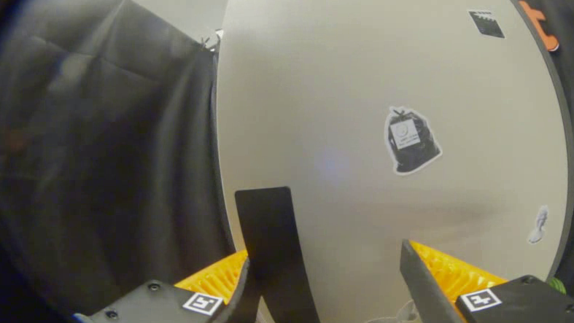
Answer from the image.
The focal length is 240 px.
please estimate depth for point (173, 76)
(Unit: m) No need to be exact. The camera is 0.82m from point (173, 76).
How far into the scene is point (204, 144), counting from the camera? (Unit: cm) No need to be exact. Roughly 96cm.
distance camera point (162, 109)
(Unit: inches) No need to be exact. About 31in.
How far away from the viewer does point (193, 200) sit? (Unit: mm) Around 870mm.
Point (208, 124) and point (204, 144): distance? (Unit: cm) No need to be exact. Approximately 10cm.
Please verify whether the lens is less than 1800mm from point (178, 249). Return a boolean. true
